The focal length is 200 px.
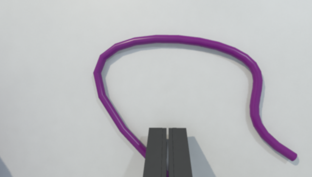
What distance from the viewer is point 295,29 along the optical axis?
100 mm

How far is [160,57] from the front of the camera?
11.4 centimetres

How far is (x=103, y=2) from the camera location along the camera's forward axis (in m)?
0.12

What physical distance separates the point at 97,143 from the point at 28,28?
8.6 cm

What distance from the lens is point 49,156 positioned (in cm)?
12.8

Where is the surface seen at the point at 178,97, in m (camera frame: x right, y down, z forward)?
(0.013, 0.005, 0.112)

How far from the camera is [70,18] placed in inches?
4.95

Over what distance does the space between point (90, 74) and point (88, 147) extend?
4.4 cm

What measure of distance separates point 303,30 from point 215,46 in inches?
1.75

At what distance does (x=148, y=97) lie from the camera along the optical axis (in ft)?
0.38

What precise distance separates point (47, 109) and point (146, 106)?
0.06 m

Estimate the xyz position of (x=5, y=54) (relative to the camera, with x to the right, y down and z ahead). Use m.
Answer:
(-0.099, -0.022, 0.135)

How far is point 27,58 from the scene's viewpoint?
0.13m

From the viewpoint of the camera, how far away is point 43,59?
129 millimetres

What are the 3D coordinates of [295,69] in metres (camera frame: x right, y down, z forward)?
(0.071, -0.009, 0.100)

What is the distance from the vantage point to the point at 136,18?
11.7cm

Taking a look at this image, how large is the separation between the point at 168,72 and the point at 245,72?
0.04 meters

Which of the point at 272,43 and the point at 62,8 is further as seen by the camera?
the point at 62,8

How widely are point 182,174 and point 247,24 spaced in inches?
3.21
